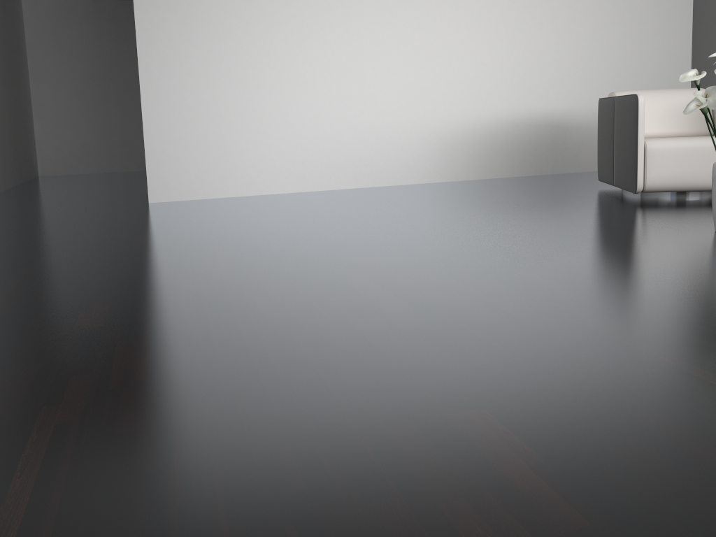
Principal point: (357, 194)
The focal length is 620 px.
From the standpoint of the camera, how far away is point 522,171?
5656mm

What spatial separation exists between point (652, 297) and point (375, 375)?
974 mm

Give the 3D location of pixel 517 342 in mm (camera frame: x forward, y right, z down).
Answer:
(1508, 390, 363)

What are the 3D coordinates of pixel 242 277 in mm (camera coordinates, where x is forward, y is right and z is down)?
(2256, -424, 305)

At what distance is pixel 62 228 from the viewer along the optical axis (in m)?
3.59

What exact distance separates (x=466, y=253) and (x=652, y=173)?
6.06 ft

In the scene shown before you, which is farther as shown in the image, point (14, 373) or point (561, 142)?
point (561, 142)

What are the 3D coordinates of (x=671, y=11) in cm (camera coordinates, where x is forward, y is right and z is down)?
(600, 305, -178)

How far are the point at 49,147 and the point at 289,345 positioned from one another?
7.60 metres

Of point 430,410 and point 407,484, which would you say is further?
point 430,410

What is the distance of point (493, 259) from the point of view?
2409mm

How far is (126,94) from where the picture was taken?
826 cm

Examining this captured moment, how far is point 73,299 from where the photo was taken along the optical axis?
2.05 meters

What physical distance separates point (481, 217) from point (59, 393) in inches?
99.1

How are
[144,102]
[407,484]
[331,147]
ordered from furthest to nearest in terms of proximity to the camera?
[331,147], [144,102], [407,484]

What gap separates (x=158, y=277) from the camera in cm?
231

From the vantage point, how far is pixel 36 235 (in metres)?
3.38

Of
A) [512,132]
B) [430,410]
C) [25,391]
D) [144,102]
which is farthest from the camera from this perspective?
[512,132]

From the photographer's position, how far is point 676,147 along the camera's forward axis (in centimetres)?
371

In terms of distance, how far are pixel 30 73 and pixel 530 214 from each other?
699cm

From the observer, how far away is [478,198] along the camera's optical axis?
4.24m

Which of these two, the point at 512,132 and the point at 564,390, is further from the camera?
the point at 512,132

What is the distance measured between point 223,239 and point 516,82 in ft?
11.4
